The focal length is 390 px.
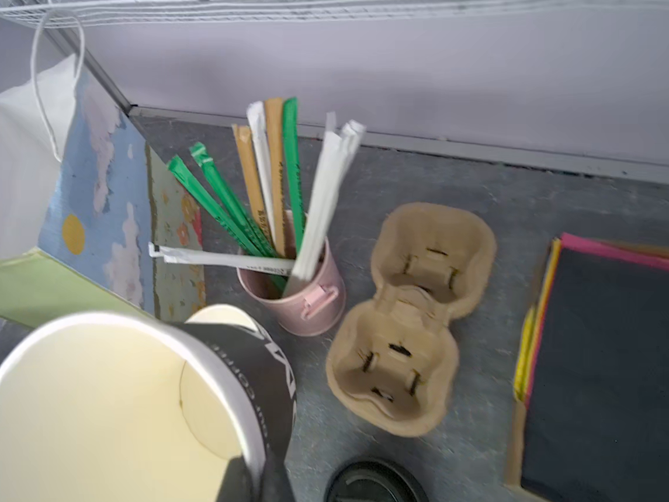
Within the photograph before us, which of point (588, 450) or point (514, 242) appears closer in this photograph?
point (588, 450)

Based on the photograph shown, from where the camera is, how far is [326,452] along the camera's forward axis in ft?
1.349

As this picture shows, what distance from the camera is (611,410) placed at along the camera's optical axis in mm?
355

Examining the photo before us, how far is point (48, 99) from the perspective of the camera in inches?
13.12

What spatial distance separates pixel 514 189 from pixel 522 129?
7.1 centimetres

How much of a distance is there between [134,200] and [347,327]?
25.1cm

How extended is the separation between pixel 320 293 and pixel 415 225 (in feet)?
0.455

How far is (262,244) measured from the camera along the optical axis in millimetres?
409

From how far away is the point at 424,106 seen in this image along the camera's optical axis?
52.8 centimetres

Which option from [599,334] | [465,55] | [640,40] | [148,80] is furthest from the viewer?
[148,80]

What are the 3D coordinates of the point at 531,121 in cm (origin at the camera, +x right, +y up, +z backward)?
(21.4, 13.6, -50.4)

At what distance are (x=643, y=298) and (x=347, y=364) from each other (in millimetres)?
241

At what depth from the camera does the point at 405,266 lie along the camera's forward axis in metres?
0.460

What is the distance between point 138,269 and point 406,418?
0.914 feet

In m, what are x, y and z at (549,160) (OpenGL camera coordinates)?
(0.239, 0.097, -0.519)

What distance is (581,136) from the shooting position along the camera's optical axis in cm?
50.3

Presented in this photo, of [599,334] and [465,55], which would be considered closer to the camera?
[599,334]

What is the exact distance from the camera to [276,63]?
54.0 centimetres

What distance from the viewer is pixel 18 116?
0.362 m

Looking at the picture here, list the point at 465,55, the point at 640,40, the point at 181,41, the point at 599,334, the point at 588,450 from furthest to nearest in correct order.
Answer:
1. the point at 181,41
2. the point at 465,55
3. the point at 640,40
4. the point at 599,334
5. the point at 588,450

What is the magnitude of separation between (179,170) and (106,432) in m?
0.244

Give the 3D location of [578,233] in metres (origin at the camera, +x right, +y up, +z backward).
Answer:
(0.241, 0.016, -0.466)
